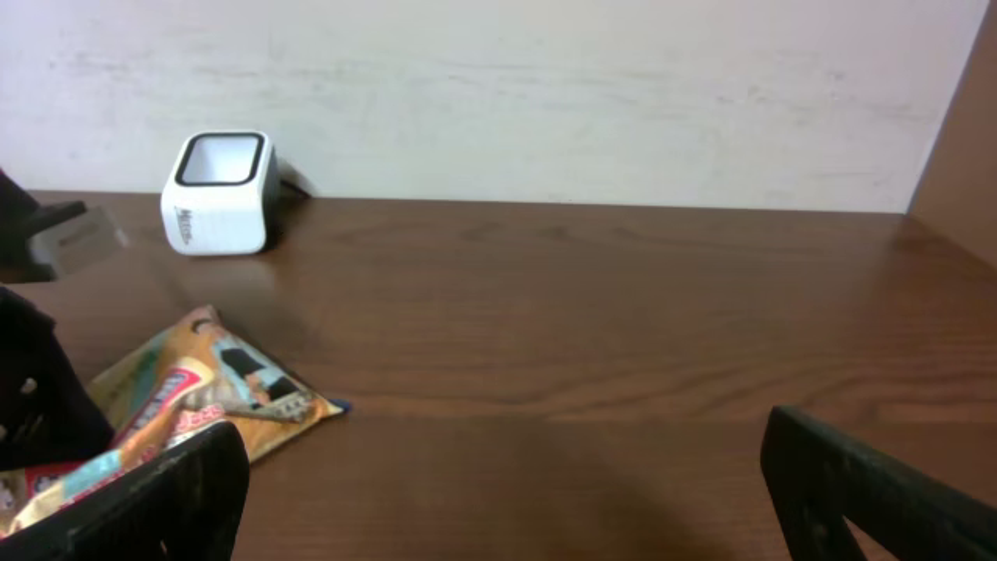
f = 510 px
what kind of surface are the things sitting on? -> they're on a dark brown wooden surface with a whitish wall or panel behind it.
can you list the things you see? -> white cube-like device, colorful crumpled packet or cloth, black object at the left, dark gripper fingers
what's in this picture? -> a small white cube-like device and a colorful crumpled packet or cloth sit on a brown wooden surface, with dark gripper parts showing at the edges.
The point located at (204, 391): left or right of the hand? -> left
